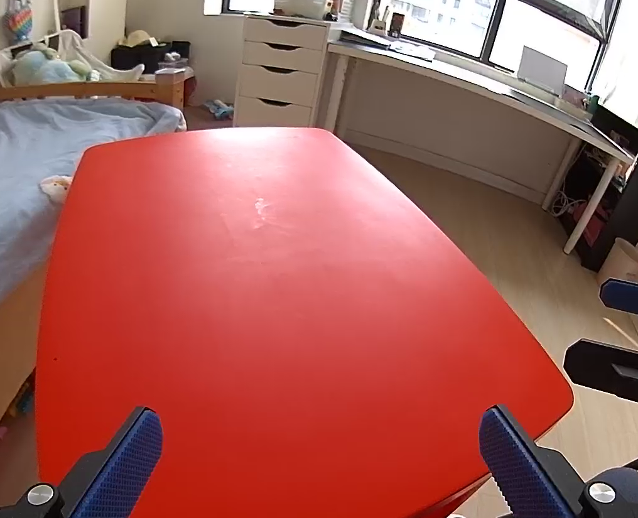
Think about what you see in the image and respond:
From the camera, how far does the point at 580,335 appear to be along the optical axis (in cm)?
117.8

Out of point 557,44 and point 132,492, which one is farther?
point 557,44

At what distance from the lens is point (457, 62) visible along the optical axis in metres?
1.79

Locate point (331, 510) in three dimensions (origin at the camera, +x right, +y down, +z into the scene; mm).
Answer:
(9, 173, 227)

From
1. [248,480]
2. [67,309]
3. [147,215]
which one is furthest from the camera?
[147,215]

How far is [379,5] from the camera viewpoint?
5.900 ft

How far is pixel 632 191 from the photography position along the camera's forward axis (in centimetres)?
131.6

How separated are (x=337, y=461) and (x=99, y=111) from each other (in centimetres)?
106.1

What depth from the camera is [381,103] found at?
6.428ft

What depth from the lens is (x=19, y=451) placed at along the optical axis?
0.57 metres

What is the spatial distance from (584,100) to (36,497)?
2381mm

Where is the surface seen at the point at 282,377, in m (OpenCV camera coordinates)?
(-0.031, 0.099, 0.314)

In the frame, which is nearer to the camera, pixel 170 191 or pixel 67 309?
pixel 67 309

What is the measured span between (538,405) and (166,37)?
2.42 meters

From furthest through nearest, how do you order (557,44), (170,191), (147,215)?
(557,44)
(170,191)
(147,215)

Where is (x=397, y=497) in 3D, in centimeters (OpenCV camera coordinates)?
(5.9, 17.3, 24.0)

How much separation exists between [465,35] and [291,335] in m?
2.17

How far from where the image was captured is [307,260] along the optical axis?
1.464ft

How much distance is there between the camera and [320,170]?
646mm

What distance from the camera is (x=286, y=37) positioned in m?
1.34

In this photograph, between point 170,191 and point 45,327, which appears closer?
point 45,327

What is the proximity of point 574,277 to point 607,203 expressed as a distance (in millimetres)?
419

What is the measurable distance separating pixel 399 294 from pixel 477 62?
1937 mm
